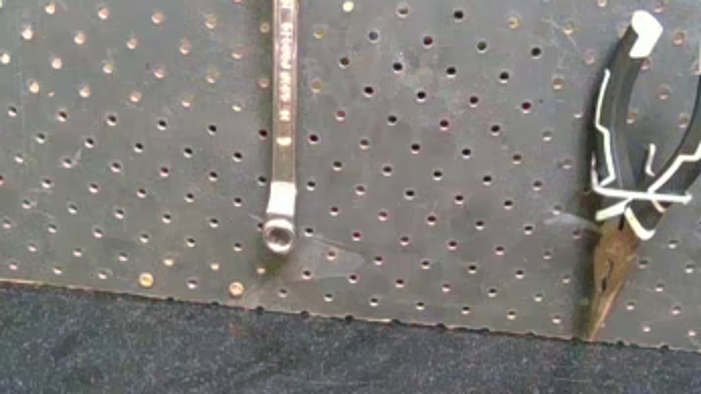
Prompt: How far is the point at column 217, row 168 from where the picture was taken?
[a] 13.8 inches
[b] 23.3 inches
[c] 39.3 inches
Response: [a]

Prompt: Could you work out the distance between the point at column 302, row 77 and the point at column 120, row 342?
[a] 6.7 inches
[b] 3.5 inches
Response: [a]

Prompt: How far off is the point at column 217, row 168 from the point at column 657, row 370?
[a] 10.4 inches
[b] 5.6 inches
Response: [a]

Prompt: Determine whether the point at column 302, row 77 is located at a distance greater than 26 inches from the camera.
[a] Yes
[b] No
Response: [b]

